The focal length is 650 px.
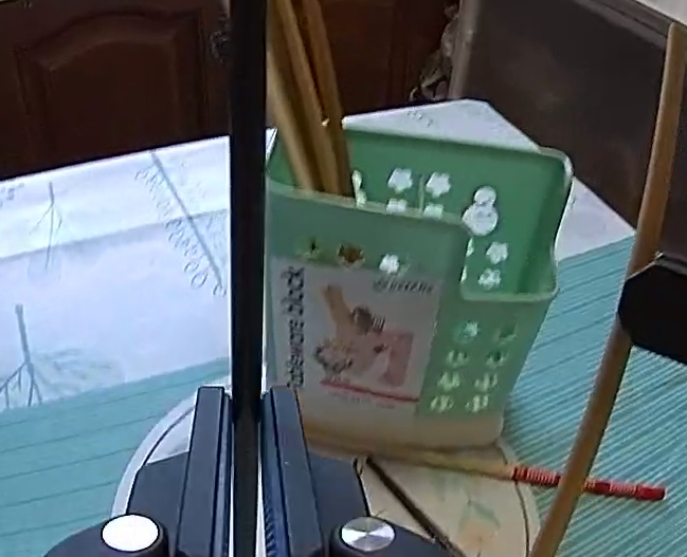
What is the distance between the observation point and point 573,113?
0.890 meters

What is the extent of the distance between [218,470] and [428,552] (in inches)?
1.46

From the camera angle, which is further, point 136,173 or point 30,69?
point 30,69

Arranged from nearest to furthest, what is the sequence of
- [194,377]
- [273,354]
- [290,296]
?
[290,296] < [273,354] < [194,377]

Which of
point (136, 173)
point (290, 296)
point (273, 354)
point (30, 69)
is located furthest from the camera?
point (30, 69)

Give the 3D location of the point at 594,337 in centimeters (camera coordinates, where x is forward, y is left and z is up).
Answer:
(41.4, -16.9, -4.1)

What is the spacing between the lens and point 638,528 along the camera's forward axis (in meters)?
0.309

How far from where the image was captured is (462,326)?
0.283m

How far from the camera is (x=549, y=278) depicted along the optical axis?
29.0 centimetres

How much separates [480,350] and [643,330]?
0.170 metres

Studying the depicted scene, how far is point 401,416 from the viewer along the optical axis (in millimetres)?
323

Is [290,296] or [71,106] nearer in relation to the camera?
[290,296]

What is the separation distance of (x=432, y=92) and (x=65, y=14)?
659 mm

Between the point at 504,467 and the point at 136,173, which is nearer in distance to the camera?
the point at 504,467

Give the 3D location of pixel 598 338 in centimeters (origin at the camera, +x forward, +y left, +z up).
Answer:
(41.4, -17.3, -4.1)

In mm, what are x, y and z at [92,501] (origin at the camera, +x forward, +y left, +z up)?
(296, 122, -115)

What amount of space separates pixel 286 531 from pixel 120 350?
315 millimetres

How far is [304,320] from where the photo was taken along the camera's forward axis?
0.945 ft

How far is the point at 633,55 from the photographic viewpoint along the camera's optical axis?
0.746 metres

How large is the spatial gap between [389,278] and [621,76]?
2.223 feet

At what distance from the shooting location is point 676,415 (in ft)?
1.202

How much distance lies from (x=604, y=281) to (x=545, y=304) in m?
0.209

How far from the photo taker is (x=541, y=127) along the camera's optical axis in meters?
0.963
